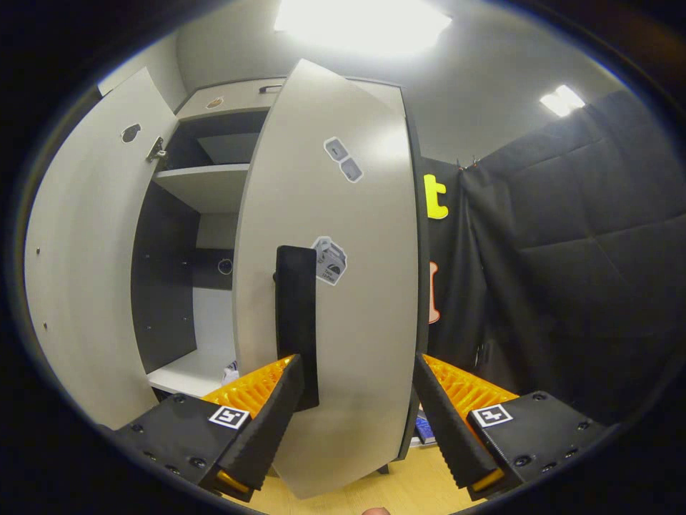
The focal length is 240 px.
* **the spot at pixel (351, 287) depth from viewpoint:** 0.25 m
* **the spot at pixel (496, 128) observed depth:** 0.89 m
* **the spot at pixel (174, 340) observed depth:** 0.39 m
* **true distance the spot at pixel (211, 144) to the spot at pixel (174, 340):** 0.54 m
